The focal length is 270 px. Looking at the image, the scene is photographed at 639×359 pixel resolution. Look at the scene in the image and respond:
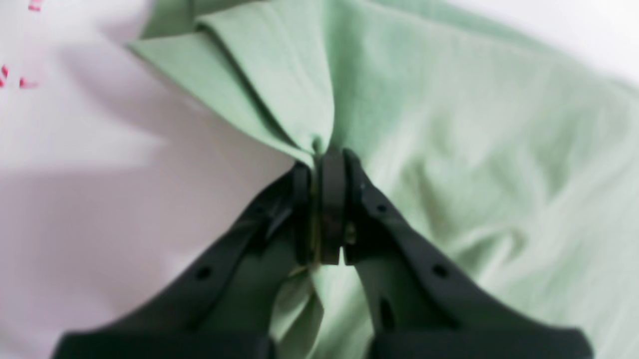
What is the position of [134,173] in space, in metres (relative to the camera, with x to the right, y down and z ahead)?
(-0.076, -0.004, 0.107)

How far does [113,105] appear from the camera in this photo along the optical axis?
0.10m

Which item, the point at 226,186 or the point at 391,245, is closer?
the point at 391,245

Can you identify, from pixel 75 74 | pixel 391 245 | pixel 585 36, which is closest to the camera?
pixel 391 245

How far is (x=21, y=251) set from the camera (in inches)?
4.00

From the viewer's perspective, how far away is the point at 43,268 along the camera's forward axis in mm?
103

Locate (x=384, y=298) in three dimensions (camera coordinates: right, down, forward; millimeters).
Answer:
(18, 34, 80)

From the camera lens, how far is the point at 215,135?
0.369 ft

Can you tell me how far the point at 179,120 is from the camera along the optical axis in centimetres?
10.9

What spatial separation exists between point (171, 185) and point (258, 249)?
5.9 centimetres

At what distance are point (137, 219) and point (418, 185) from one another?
127mm

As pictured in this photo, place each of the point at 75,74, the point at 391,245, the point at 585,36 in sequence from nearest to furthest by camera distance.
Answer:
1. the point at 391,245
2. the point at 75,74
3. the point at 585,36

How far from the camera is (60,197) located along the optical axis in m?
0.10

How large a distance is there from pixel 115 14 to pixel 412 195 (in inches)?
5.91

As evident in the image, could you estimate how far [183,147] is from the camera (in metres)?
0.11

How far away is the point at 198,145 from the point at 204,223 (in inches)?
1.28

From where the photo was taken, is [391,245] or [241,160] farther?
[241,160]

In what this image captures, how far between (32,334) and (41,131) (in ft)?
0.26

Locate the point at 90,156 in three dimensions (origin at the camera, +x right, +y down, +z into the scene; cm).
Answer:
(-9.1, -1.0, 10.4)

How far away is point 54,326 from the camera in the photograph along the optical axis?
0.348 feet

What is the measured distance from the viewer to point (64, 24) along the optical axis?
10.0 cm

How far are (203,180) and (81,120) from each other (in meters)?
0.05

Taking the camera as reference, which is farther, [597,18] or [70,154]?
[597,18]
